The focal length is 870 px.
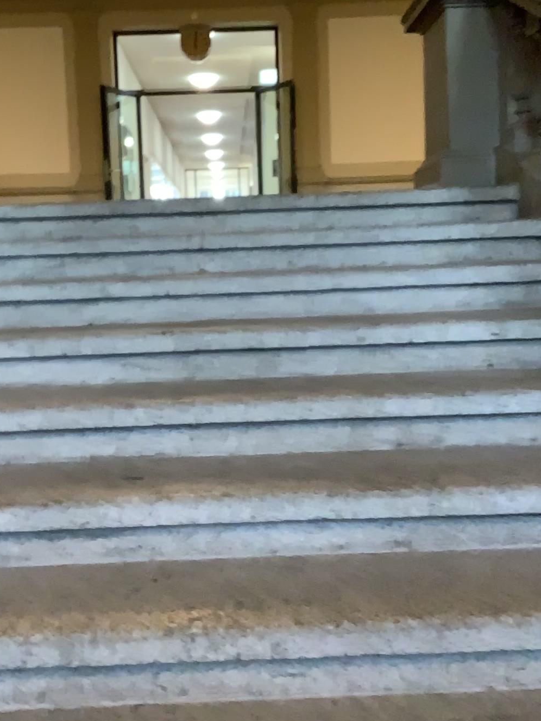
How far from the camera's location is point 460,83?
3.95m

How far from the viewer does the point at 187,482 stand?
2.04m

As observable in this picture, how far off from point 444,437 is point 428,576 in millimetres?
505

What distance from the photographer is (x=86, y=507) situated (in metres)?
1.96

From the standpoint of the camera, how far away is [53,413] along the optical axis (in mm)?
2309

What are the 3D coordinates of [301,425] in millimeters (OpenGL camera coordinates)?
(80, -169, -2290)

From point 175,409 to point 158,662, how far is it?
0.81 meters

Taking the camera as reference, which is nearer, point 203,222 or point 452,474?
point 452,474

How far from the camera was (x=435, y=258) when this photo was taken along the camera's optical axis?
10.2 ft

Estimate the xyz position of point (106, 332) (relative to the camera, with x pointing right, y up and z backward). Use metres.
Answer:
(-0.50, 0.09, -2.65)

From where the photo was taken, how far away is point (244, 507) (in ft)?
6.46

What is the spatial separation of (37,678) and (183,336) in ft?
3.95

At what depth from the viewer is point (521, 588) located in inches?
69.9

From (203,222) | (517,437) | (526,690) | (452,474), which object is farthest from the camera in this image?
(203,222)

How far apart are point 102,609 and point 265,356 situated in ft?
3.35

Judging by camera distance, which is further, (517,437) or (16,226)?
(16,226)

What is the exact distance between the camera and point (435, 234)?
10.4 ft

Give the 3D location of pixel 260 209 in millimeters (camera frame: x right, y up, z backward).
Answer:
(-37, 591, -3406)

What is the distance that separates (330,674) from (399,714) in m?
0.15

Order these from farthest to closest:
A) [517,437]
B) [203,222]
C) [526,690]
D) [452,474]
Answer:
[203,222] > [517,437] > [452,474] > [526,690]

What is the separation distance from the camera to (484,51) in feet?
12.6

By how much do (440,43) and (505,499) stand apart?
2.68 metres

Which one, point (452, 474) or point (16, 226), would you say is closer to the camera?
point (452, 474)
